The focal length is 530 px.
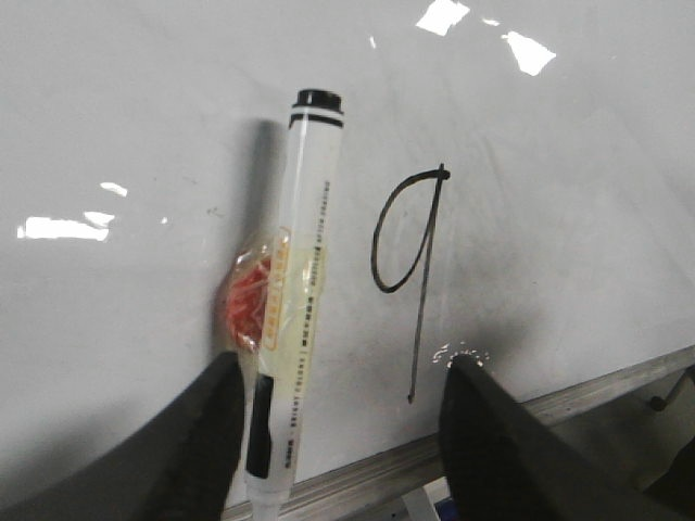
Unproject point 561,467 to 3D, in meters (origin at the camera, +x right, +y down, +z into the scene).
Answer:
(0.029, 0.031, 0.074)

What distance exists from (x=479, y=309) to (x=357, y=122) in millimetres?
124

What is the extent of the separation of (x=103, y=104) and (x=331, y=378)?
0.123 metres

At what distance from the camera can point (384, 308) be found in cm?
21.8

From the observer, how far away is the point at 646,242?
41.3 cm

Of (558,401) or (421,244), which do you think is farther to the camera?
(558,401)

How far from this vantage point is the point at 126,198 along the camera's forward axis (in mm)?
140

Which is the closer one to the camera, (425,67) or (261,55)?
(261,55)

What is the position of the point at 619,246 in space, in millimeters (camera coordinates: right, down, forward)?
(191, 6, 379)

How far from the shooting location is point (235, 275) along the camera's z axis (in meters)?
0.164

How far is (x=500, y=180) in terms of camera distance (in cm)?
26.1

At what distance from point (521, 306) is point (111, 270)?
0.222 m

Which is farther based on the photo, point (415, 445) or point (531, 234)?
point (531, 234)

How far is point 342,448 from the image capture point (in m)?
0.213

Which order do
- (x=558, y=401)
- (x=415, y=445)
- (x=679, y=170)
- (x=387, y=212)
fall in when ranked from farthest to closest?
(x=679, y=170) > (x=558, y=401) > (x=415, y=445) > (x=387, y=212)

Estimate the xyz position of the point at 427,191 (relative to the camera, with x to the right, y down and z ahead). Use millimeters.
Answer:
(33, -20, 224)

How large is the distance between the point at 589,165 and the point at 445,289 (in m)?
0.144

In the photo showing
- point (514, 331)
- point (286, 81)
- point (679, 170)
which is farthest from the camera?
point (679, 170)

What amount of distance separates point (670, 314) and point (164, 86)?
487 mm

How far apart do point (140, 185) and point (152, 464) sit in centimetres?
8.8

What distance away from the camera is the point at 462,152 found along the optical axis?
0.236 m

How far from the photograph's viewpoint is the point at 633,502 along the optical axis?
2.62 inches

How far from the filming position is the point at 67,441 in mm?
141
